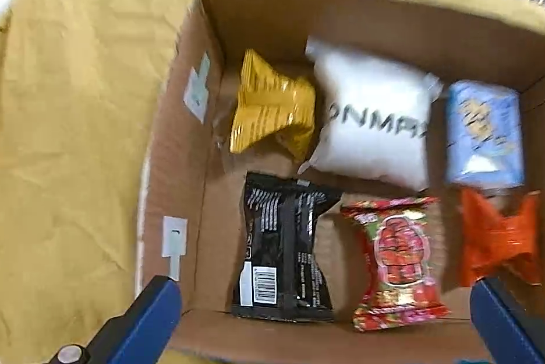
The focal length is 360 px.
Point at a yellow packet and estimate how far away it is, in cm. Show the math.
Position in the image: (273, 102)
Edges: (237, 100), (313, 113)
Apparent span = √((313 − 237)² + (113 − 100)²) = 77 px
Physical span ≈ 6.1 cm
Depth = focal length × physical span ÷ apparent span = 360 × 6.1 ÷ 77 = 28.5 cm
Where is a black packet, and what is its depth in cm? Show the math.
Position in the image: (280, 283)
Edges: (281, 320), (296, 179)
Apparent span = √((296 − 281)² + (320 − 179)²) = 142 px
Physical span ≈ 11.6 cm
Depth = focal length × physical span ÷ apparent span = 360 × 11.6 ÷ 142 = 29.4 cm
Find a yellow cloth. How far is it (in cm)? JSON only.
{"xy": [60, 88], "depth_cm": 30.2}
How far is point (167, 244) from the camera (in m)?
0.233
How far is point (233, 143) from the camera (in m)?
0.261
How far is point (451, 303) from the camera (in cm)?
29.4
